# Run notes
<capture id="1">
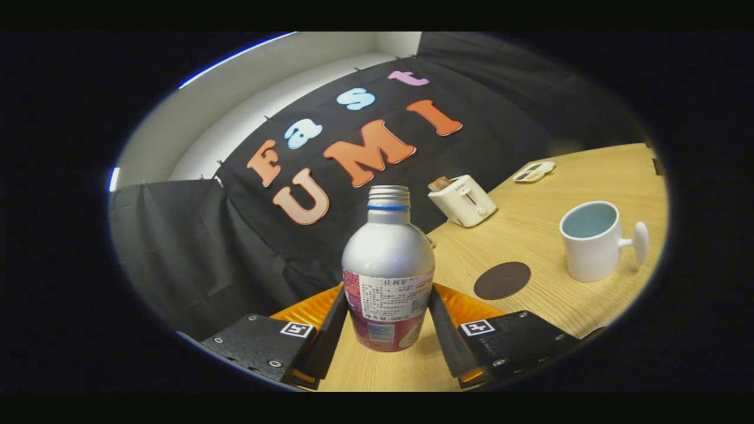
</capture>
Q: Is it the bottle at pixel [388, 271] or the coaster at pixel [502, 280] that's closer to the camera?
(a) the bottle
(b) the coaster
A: (a) the bottle
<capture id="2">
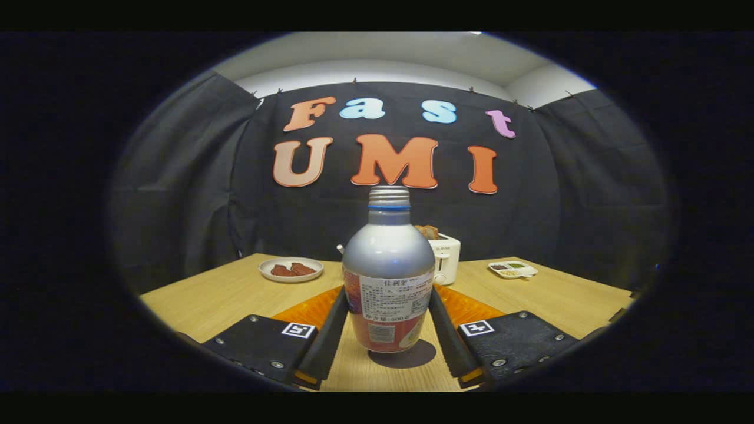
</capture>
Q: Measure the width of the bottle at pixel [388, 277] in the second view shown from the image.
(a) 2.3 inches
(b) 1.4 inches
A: (a) 2.3 inches
